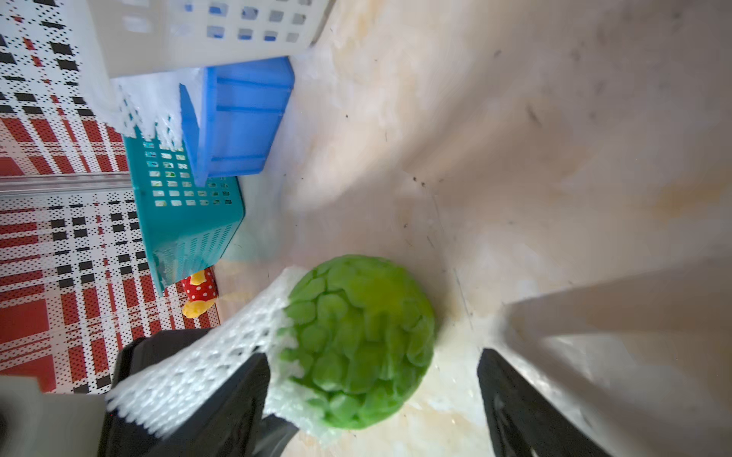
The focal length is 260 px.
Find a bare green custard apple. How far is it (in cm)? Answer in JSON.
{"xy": [359, 310], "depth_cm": 10.2}
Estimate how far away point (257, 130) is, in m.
0.219
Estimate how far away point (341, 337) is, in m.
0.098
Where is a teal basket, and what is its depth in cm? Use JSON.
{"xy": [191, 218], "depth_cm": 29.2}
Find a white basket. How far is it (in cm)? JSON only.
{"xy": [143, 35], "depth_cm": 10.6}
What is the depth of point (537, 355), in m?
0.095
